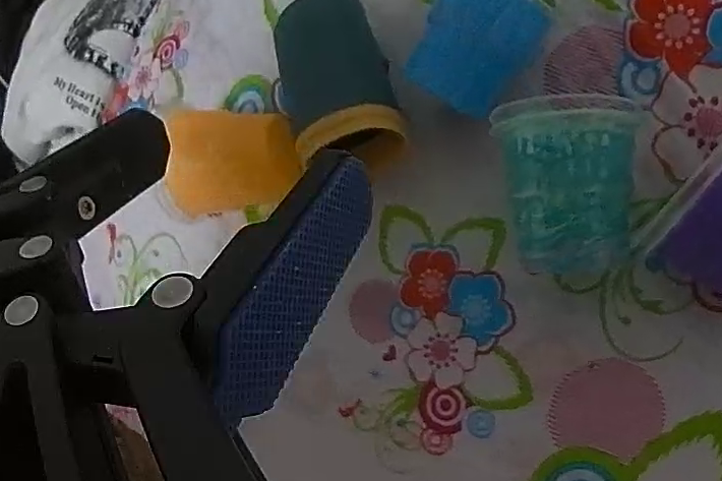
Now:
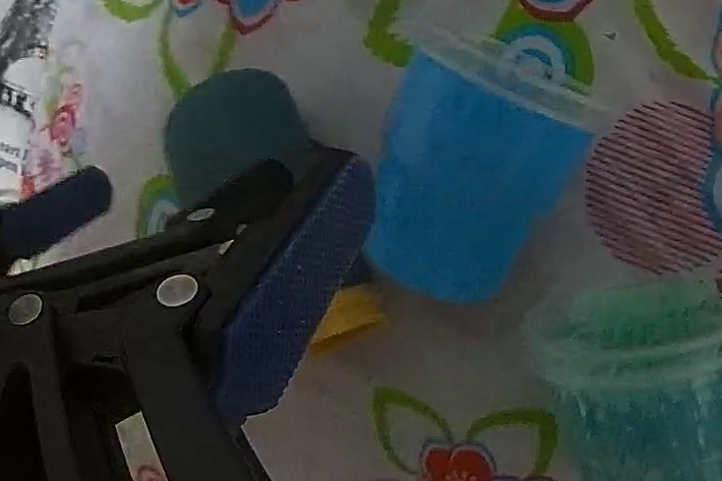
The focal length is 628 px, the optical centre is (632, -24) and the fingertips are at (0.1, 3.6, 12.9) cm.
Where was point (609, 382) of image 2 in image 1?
[537, 123]
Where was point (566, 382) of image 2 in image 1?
[510, 123]
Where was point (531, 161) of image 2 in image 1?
[511, 16]
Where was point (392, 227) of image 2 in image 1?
[426, 59]
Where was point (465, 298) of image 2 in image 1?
[462, 112]
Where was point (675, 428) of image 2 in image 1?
[572, 157]
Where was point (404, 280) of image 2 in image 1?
[426, 90]
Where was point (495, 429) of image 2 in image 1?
[463, 233]
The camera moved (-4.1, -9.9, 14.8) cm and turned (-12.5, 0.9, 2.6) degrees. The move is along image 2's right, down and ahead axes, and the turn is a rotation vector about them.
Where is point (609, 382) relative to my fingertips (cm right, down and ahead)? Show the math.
Match in image 1: (537, 123)
Lens distortion: too large to triangulate
Depth by eye: about 14.0 cm
Right of the camera: about -0.6 cm
Down from the camera: about 10.7 cm
Offset = (right, down, depth) - fingertips = (-0.6, 10.7, 14.0) - (0.1, 3.6, 12.9) = (-0.7, 7.1, 1.1) cm
Would closing now pinch that exact spot? no
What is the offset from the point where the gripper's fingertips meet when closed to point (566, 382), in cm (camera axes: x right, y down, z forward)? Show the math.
Match in image 1: (510, 123)
Lens distortion: too large to triangulate
Depth by eye: about 14.6 cm
Right of the camera: about -1.8 cm
Down from the camera: about 11.2 cm
Offset = (right, down, depth) - fingertips = (-1.8, 11.2, 14.6) - (0.1, 3.6, 12.9) = (-1.9, 7.6, 1.7) cm
Would closing now pinch that exact spot? no
